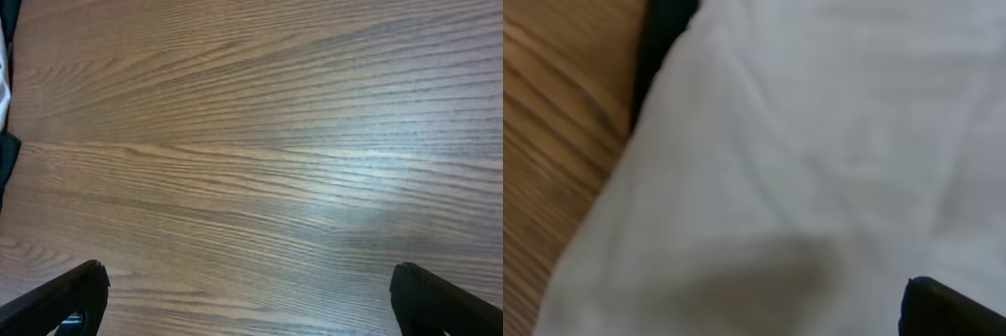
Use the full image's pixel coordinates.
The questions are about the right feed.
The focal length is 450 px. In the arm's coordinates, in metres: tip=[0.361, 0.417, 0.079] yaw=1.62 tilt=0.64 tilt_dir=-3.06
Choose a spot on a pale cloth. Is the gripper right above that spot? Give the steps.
Pale cloth: at (871, 93)
Spot straight below the gripper: (693, 264)
Gap right in the picture: about 0.065 m
Gap up in the picture: about 0.061 m
Picture right, in the arm's axes = (cos(yaw), sin(yaw)) = (cos(1.62), sin(1.62)) = (-0.049, 0.999)
Picture up, in the arm's axes = (-sin(yaw), cos(yaw)) = (-0.999, -0.049)
Move = gap right * picture right + gap up * picture up = 0.065 * (-0.049, 0.999) + 0.061 * (-0.999, -0.049) = (-0.064, 0.062) m
New position = tip + move = (0.361, 0.417) + (-0.064, 0.062) = (0.297, 0.479) m
Length of the move = sqrt((-0.064)^2 + 0.062^2) = 0.089 m
Lined up (within 0.02 m)? 0.089 >= 0.02, so no
